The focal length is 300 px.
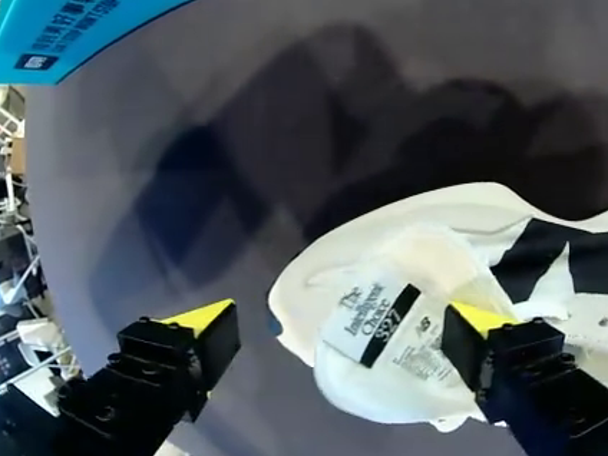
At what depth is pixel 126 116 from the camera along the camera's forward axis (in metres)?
0.242

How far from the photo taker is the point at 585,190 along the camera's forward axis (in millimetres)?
121

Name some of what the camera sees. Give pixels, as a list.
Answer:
- shoe tongue [382, 336]

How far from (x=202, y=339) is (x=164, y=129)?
7.86 inches

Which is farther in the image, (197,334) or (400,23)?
(400,23)

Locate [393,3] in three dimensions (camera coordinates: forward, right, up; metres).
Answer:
(0.137, 0.049, 0.131)

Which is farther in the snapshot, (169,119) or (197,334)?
(169,119)

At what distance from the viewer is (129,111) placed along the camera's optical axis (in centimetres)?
23.9

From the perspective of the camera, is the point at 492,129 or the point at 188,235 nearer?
the point at 492,129

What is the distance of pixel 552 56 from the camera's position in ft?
0.355

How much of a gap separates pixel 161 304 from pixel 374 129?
265mm

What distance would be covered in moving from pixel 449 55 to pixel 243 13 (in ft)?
0.474

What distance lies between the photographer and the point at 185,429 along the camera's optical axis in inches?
14.74

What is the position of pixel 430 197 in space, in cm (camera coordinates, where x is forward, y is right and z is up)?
(15.0, 6.7, 1.5)

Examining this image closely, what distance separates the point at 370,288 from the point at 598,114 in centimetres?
17.0

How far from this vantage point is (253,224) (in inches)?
8.35

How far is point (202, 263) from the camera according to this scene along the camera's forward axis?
0.795 ft

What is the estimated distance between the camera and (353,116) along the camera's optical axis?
0.166 m
